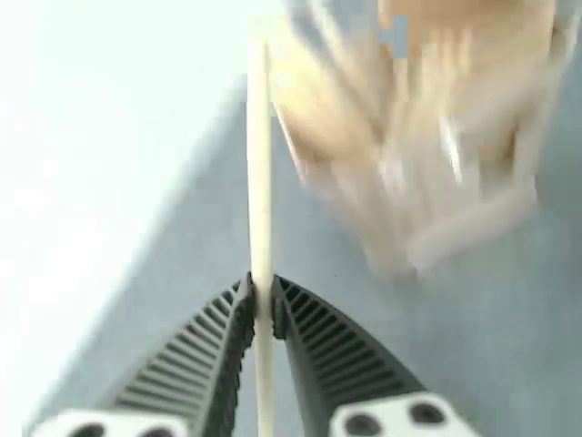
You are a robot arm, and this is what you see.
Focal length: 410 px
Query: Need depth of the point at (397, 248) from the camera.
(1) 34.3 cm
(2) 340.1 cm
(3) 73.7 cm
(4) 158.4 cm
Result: 1
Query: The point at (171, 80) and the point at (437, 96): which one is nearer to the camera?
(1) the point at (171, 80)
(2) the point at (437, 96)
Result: 2
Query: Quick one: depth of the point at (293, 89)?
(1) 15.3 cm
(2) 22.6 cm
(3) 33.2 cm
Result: 2
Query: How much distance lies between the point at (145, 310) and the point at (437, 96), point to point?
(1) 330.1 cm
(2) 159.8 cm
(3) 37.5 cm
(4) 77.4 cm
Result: 3
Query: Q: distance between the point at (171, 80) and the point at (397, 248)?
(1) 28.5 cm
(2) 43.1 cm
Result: 1
